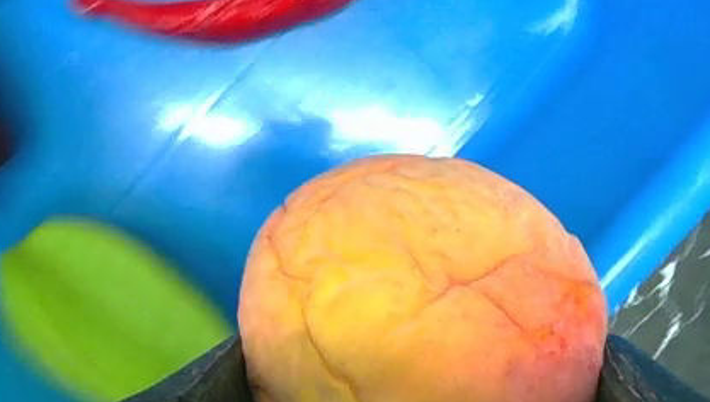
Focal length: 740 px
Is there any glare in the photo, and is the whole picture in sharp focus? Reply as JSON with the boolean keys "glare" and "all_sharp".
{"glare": true, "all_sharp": false}
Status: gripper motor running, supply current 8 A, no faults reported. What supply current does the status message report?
The status message reports a supply current of 8 A.
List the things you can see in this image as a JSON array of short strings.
["round wrinkled orange-yellow fruit", "dark gripper fingers", "shiny blue surface", "green object", "red object", "dark surface with white veins"]
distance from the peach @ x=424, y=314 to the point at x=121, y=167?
Approx. 21 cm.
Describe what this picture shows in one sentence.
A wrinkled, peach-like fruit sits between two dark gripper fingers above a shiny blue surface, with a blurry green object and a red object nearby.
